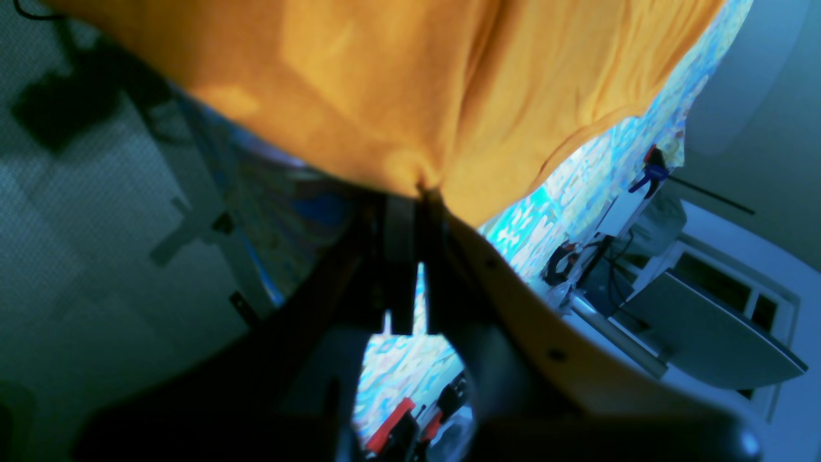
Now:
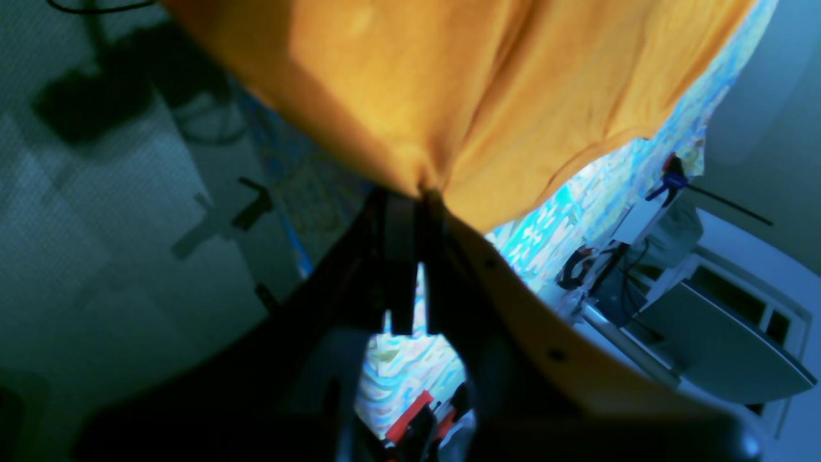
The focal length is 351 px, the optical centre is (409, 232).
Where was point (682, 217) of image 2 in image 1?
[666, 206]
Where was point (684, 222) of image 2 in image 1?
[668, 211]
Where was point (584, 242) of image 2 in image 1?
[566, 238]
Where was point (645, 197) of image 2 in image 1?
[628, 190]
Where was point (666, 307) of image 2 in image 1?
[652, 296]
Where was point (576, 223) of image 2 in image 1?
[556, 221]
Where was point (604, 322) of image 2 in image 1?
[592, 313]
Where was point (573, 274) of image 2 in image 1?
[558, 270]
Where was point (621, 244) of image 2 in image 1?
[605, 236]
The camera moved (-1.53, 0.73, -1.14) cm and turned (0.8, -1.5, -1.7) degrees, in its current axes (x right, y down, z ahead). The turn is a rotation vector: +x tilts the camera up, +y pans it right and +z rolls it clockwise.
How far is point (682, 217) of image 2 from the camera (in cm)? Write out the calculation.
In image 1: (666, 206)
Lens distortion: small
Without the rotation = (666, 206) rotated by (-0.8, 1.5, 1.7) degrees = (681, 218)
Shift in x = 681 - 682 = -1 px, too small to triangulate
Estimated depth ≈ 218.8 cm
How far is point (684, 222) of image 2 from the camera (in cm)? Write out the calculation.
In image 1: (668, 211)
Lens distortion: small
Without the rotation = (668, 211) rotated by (-0.8, 1.5, 1.7) degrees = (683, 224)
Shift in y = 224 - 222 = 2 px, too small to triangulate
Estimated depth ≈ 219.2 cm
